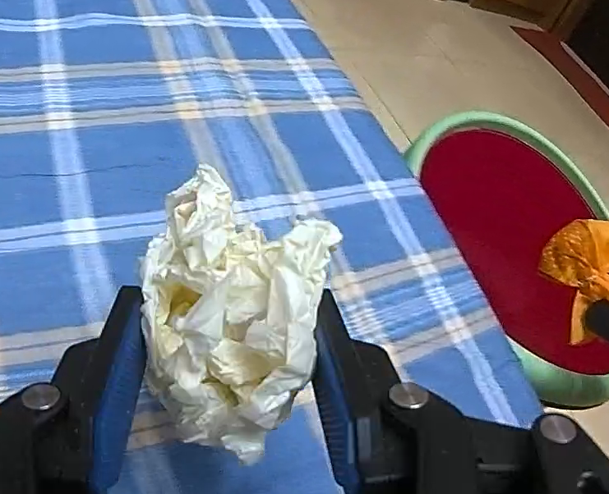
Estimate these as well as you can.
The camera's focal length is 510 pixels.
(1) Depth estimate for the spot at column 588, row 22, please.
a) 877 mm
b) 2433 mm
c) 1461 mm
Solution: b
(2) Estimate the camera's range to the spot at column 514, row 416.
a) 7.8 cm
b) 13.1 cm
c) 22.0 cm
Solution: c
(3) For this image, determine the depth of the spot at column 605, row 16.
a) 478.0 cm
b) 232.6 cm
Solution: b
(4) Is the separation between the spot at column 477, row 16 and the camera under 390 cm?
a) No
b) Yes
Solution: b
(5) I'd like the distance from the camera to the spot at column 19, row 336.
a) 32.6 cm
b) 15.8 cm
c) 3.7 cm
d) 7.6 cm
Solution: b
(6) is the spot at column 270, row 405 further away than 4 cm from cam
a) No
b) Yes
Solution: b
